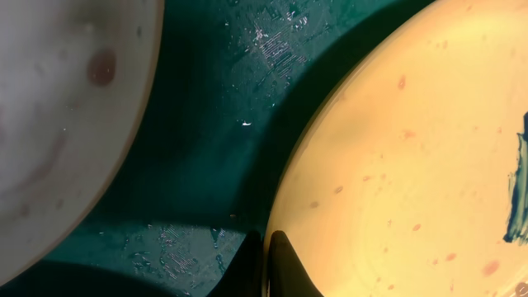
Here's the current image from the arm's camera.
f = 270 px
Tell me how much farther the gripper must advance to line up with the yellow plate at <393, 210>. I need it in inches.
0.6 in
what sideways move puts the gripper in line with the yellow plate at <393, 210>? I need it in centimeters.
right: 5.3 cm
